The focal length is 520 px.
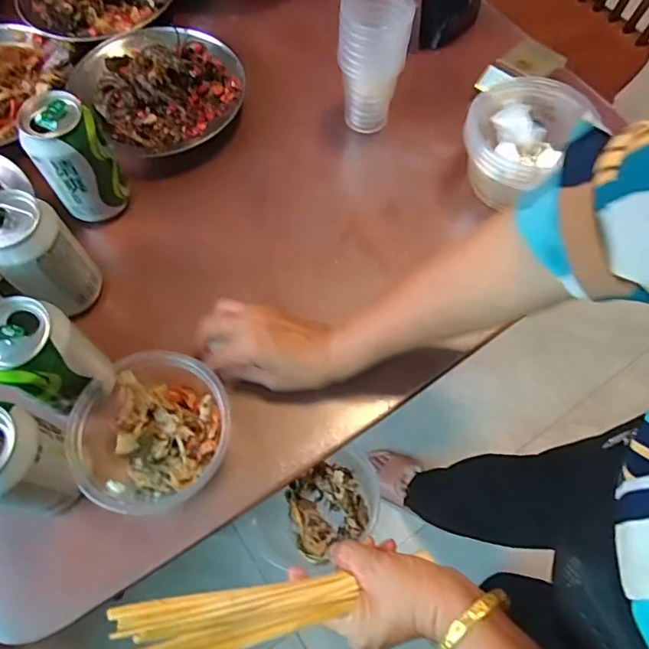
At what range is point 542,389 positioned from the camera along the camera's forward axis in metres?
1.177

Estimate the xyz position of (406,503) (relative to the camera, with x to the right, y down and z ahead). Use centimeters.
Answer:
(16.7, 36.7, 106.4)

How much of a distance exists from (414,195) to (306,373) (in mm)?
250

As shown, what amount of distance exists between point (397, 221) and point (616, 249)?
0.936ft

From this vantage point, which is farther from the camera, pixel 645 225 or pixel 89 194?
pixel 89 194

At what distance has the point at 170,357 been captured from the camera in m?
0.405

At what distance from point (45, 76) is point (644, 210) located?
1.977ft

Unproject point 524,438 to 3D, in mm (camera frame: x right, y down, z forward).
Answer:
(456, 261, 1186)

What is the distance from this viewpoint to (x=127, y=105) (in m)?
0.578

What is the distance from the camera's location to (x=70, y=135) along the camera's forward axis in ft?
1.461

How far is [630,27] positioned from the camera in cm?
117.3

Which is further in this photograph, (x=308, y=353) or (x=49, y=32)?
(x=49, y=32)

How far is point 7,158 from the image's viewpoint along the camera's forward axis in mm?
527

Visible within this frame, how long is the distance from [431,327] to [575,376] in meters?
0.934

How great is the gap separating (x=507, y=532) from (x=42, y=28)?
0.943 metres

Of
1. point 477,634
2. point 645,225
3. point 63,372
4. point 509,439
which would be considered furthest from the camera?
point 509,439

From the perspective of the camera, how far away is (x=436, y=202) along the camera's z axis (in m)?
0.558

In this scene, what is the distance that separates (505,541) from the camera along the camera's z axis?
844mm

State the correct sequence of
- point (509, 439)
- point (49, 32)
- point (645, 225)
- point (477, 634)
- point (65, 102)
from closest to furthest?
point (645, 225)
point (477, 634)
point (65, 102)
point (49, 32)
point (509, 439)

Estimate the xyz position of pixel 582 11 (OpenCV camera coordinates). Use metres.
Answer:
(0.587, -0.713, 1.187)

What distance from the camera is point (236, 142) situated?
0.576m

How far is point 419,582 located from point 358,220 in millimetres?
342
